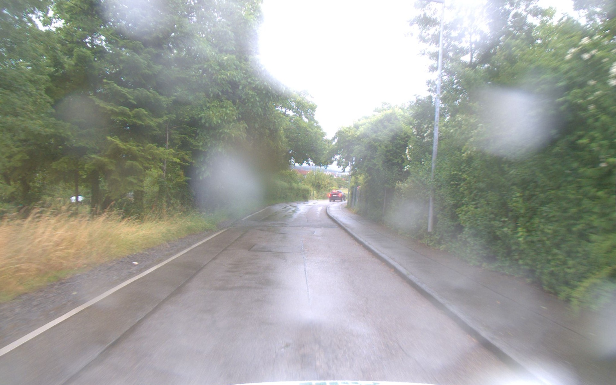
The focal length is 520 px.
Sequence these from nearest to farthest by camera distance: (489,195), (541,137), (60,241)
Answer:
(541,137), (60,241), (489,195)

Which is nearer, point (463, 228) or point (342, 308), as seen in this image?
point (342, 308)

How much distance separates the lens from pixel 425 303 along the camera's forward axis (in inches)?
284

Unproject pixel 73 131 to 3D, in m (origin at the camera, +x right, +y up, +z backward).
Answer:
(-7.24, 1.67, -15.68)

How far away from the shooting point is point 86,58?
15.4 meters

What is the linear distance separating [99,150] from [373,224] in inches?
485

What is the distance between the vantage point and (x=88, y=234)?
34.0ft

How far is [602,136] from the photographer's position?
5.77 m

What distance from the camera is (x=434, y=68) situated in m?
16.0

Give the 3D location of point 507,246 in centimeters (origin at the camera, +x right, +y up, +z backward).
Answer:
(344, -97, -915)

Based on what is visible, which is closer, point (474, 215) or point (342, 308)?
point (342, 308)

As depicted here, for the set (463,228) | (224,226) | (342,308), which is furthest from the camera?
(224,226)

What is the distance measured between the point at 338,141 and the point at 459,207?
1372 cm

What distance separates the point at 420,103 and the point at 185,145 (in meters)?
9.38

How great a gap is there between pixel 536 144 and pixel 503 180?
178 centimetres

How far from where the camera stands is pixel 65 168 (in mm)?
15353

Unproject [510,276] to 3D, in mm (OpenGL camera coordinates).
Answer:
(3313, -1399, -8700)

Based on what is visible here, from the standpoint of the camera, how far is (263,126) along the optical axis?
67.5 ft

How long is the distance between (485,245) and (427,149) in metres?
6.34

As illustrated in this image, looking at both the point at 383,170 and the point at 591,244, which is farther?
the point at 383,170

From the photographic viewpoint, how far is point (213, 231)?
18169 mm

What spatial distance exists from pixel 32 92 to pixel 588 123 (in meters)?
11.8

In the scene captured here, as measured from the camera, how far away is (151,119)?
638 inches
